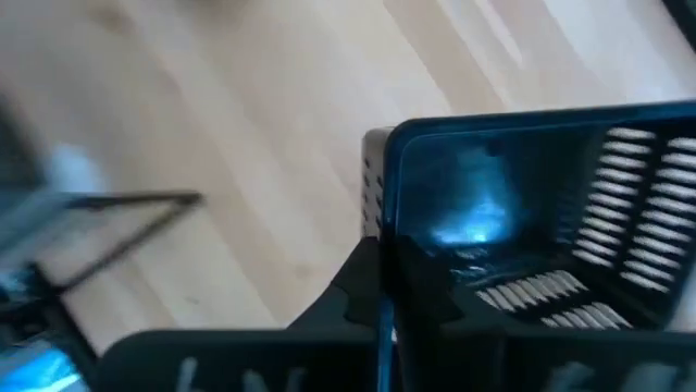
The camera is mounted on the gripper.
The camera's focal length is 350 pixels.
What's the z-distance of the black basket at column 533, row 207 from the camera, in cm? Roughly is fine. Reply in plain English.
Answer: The depth is 19 centimetres.
Find the depth of pixel column 330, row 48. [cm] Roughly is fine. Reply in plain English.
Answer: Its depth is about 36 centimetres.
what is distance of pixel column 59, row 21 to the camera
[cm] Roughly is fine. Reply in plain English.
Answer: That's 37 centimetres.
What's the depth of pixel column 92, row 212 in this frame, in cm? Roughly is fine. Reply in plain English.
Answer: It's roughly 37 centimetres from the lens.
I'm wondering how far the black basket at column 533, row 207 is from pixel column 128, row 273. [cm] Roughly is fine. Reply in plain English.
Answer: Around 39 centimetres.
What is the depth value of pixel column 321, row 175, in cm? Roughly is fine. Reply in plain English.
Answer: 36 centimetres from the camera.
